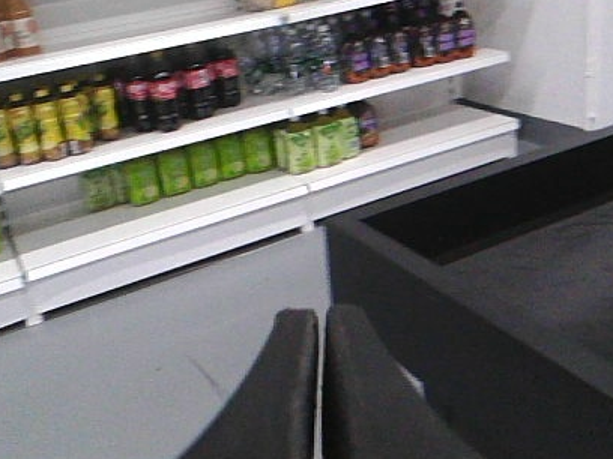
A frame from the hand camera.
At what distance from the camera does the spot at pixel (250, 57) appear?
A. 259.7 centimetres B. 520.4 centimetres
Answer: A. 259.7 centimetres
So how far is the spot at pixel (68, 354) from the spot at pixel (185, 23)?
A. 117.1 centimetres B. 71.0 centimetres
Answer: A. 117.1 centimetres
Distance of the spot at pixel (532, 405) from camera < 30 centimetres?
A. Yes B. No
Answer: B. No
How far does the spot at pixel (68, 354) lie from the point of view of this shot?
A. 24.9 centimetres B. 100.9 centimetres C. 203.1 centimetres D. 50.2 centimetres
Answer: C. 203.1 centimetres
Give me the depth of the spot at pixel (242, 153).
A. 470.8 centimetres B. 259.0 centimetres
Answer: B. 259.0 centimetres
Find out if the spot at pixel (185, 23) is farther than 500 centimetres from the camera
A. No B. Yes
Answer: A. No
